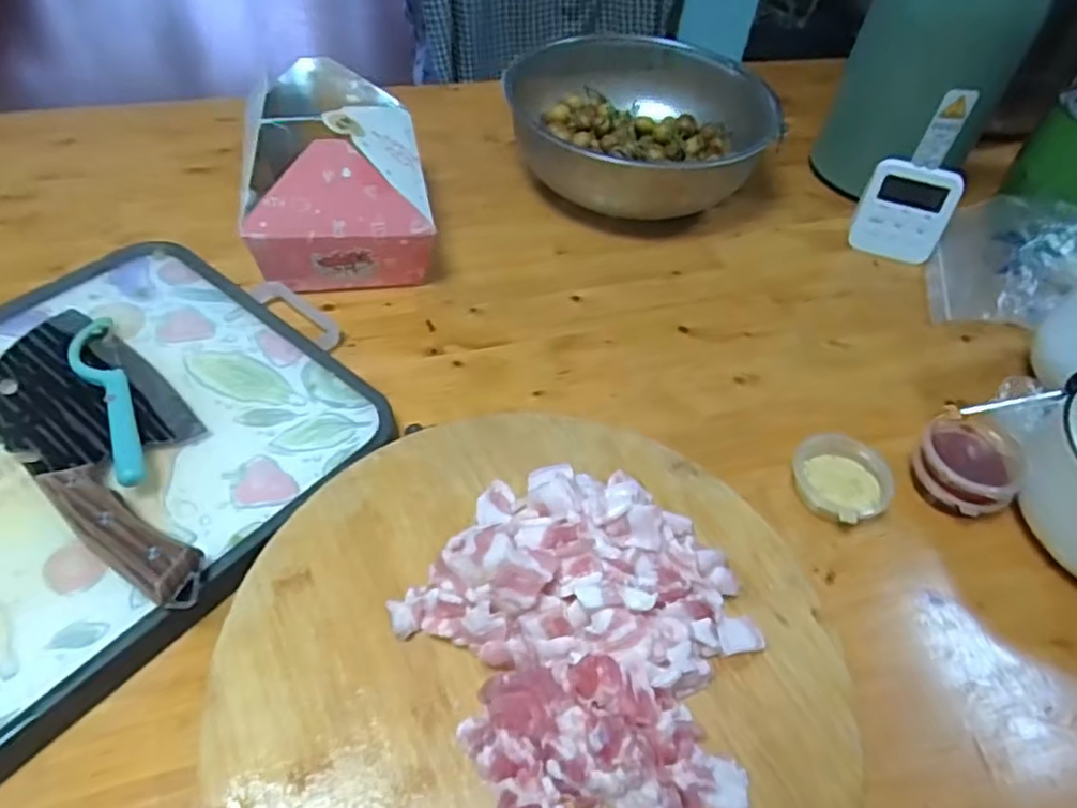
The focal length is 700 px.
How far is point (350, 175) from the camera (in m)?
0.513
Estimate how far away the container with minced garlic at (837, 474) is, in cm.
46.6
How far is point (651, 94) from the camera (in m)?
0.637
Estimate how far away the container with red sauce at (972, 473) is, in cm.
46.9
